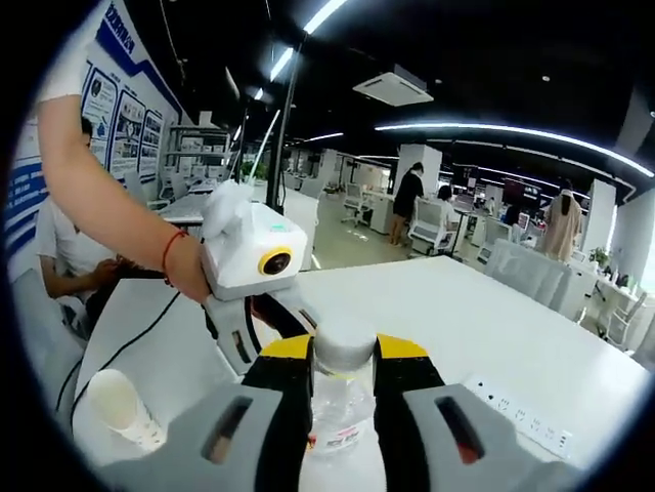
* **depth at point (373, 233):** 4.35 m
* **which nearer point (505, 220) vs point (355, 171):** point (505, 220)
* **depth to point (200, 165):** 3.85 m
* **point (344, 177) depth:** 5.64 m
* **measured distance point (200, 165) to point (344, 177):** 3.67 m
